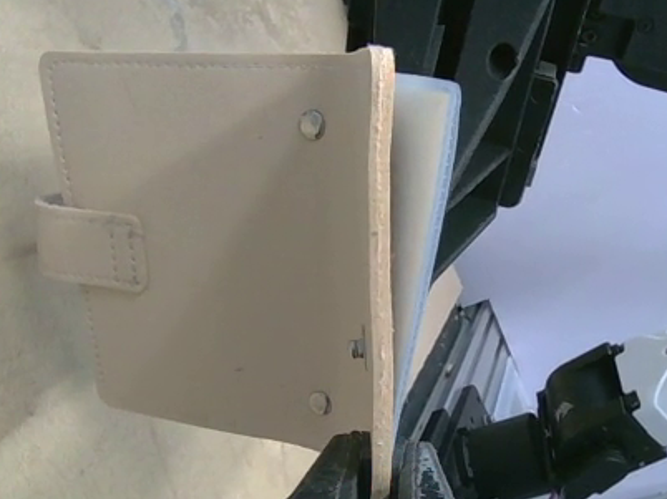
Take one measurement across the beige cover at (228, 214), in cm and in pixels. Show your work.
True size ~ 10.2 cm
Endpoints: (194, 425), (255, 56)
Size in the image = sqrt((255 - 194)**2 + (425 - 56)**2) = 374 px
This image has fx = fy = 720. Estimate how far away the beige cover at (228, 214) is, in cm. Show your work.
Depth = focal length * true size / size in the image = 720 * 10.2 / 374 = 19.6 cm
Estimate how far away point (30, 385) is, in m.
0.23
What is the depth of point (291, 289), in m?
0.18
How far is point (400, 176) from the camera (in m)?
0.13
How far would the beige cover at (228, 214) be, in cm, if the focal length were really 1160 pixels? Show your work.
Depth = focal length * true size / size in the image = 1160 * 10.2 / 374 = 31.6 cm
